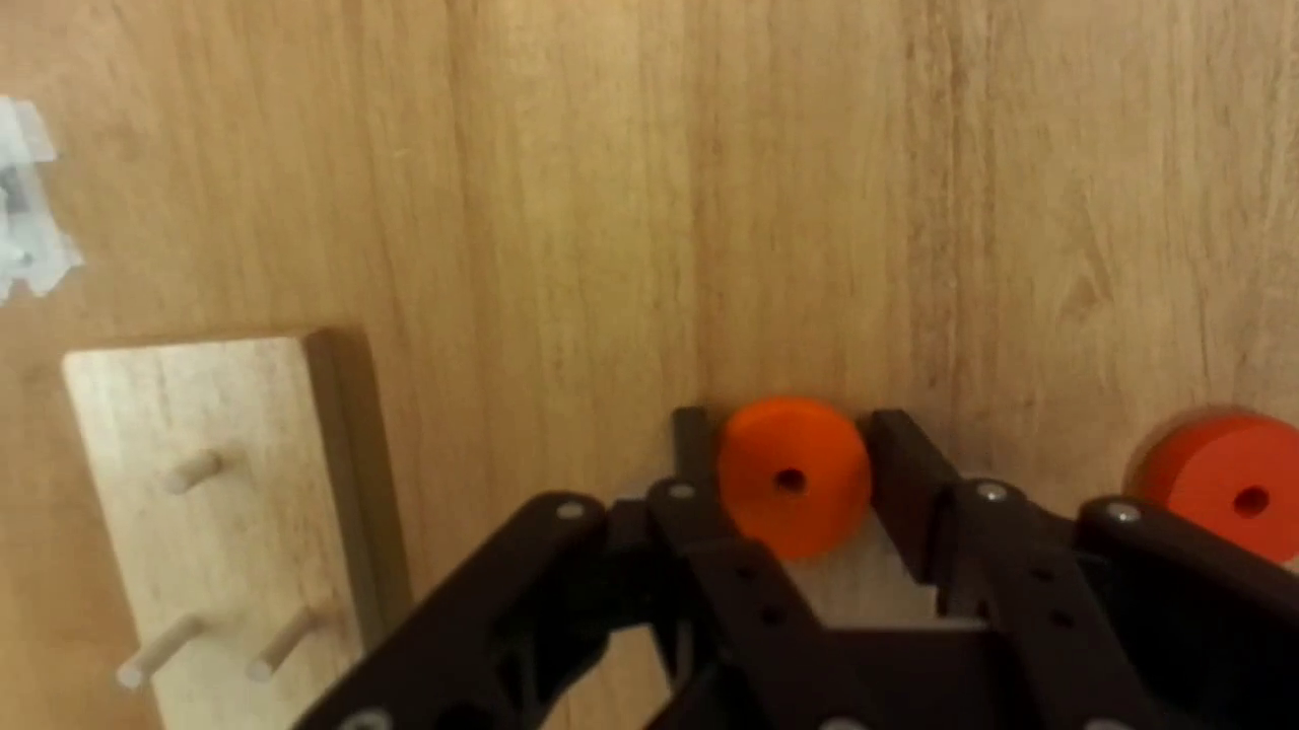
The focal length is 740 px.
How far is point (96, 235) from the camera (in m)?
0.163
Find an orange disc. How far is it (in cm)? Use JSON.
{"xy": [795, 518], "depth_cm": 16.2}
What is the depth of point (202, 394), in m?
0.160
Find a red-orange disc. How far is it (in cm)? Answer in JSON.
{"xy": [1224, 471], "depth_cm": 16.0}
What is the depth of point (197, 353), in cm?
15.8
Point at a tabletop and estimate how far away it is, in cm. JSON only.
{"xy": [548, 223], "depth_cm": 16.0}
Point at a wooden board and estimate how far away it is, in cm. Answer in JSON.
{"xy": [203, 402], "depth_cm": 16.1}
